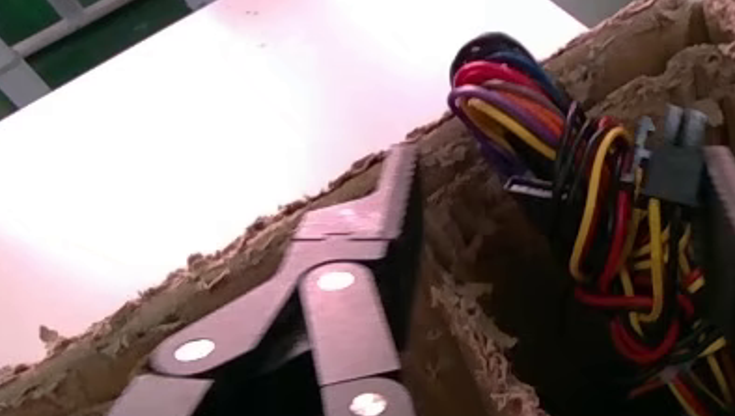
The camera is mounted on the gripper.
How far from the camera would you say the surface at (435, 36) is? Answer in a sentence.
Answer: The surface at (435, 36) sits 70.0 cm from the camera.
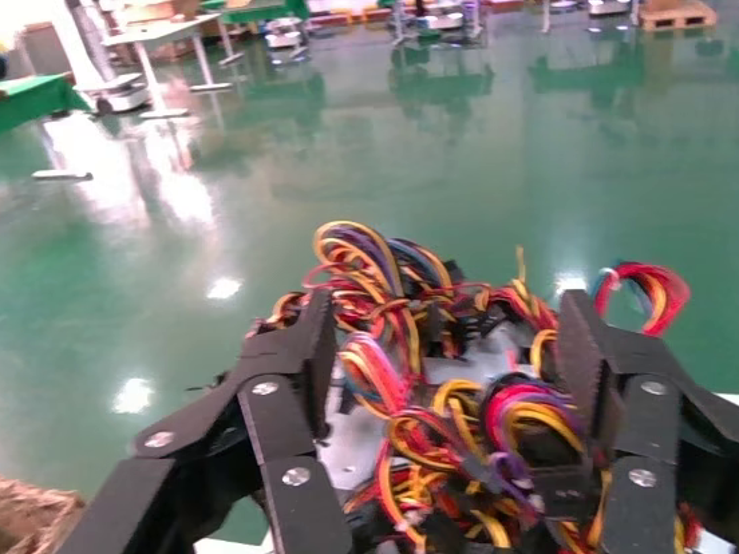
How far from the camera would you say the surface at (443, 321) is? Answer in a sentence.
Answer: The surface at (443, 321) sits 39.1 cm from the camera.
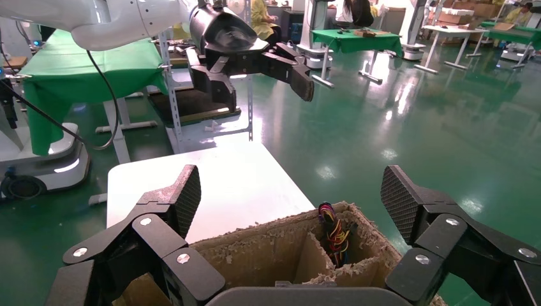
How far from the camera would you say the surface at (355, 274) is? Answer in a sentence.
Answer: The surface at (355, 274) sits 40.8 cm from the camera.
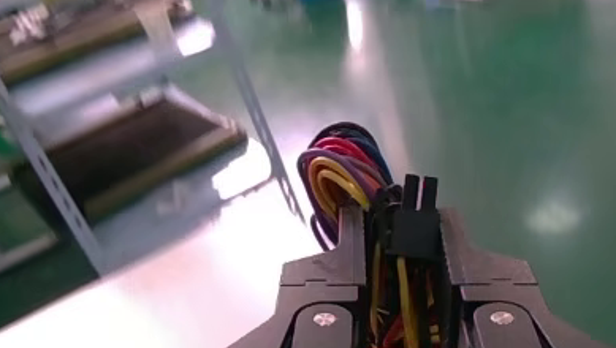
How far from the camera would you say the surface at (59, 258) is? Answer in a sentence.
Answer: The surface at (59, 258) sits 246.3 cm from the camera.
